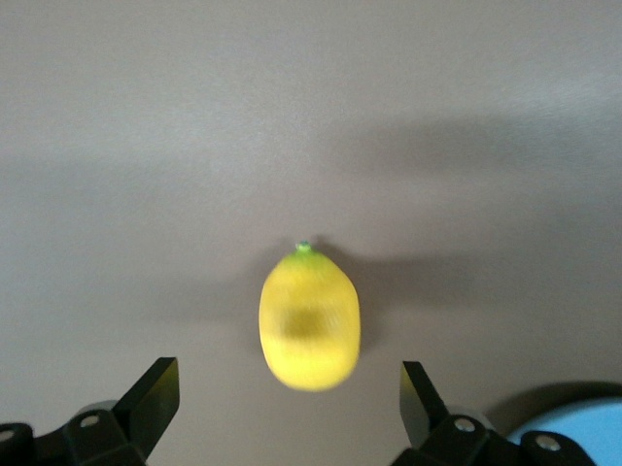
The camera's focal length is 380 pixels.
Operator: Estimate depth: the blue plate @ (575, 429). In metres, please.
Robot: around 0.253 metres
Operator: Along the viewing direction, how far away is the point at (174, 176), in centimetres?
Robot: around 25.1 centimetres
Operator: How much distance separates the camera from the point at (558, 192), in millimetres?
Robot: around 229 millimetres
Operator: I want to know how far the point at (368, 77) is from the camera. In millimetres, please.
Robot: around 224 millimetres
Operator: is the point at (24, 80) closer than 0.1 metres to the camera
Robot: no
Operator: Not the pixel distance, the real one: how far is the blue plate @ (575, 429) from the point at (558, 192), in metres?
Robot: around 0.162 metres
